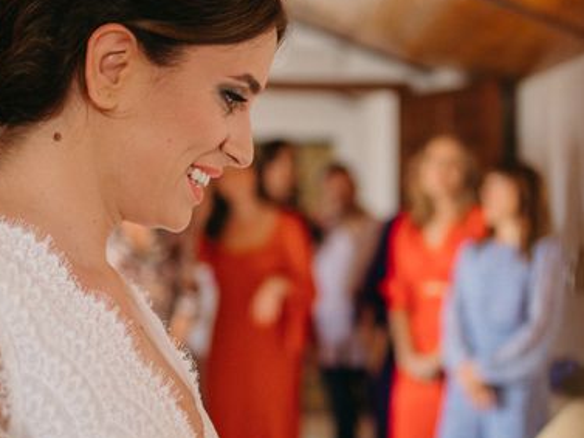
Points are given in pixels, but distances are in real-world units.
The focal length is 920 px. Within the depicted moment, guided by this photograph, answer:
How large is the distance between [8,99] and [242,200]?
8.65 feet

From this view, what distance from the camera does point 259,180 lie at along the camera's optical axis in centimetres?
349

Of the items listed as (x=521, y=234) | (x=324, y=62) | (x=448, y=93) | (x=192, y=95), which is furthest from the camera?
(x=324, y=62)

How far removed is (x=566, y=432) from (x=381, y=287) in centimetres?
200

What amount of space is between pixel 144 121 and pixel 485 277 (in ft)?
7.82

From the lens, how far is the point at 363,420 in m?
6.16

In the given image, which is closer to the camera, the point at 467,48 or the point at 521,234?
the point at 521,234

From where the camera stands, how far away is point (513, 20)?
3731mm

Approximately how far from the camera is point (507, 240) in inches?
120

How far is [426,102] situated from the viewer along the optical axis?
509 centimetres

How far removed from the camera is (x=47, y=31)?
2.52ft

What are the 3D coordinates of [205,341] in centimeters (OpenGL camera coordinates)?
(-34, -48, -360)

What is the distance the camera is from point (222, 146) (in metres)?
0.84

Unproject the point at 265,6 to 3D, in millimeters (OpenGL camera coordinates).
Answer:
(-23, 188, -822)

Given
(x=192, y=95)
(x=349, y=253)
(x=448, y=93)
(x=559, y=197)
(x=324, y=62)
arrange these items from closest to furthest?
(x=192, y=95) < (x=559, y=197) < (x=349, y=253) < (x=448, y=93) < (x=324, y=62)

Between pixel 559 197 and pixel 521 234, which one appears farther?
pixel 521 234

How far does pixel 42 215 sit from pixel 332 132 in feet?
22.4

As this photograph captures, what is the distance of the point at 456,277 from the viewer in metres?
3.16

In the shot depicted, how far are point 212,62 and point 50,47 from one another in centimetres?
13

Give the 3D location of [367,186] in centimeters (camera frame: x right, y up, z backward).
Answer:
(62, 26, -741)

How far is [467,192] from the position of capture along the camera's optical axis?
3.35 m

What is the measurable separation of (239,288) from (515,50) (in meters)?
1.78

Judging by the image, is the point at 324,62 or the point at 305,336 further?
the point at 324,62
